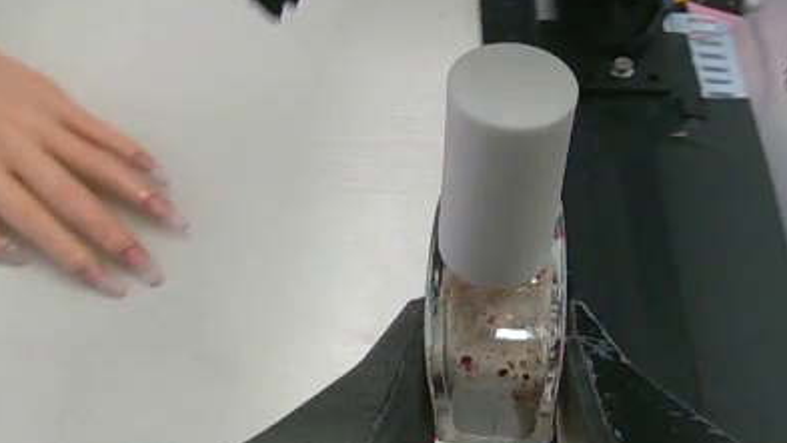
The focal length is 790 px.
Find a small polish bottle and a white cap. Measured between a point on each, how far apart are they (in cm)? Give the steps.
Small polish bottle: at (495, 267), depth ~ 10.9 cm
White cap: at (513, 95), depth ~ 9.3 cm
Difference in the image plane ~ 2.1 cm
Depth difference = 10.9 - 9.3 = 1.6 cm
Distance = sqrt(difference in the image plane**2 + depth difference**2) = sqrt(2.1**2 + 1.6**2) = 2.6 cm
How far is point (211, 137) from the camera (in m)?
0.439
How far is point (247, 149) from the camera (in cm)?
43.9
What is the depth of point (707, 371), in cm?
40.2
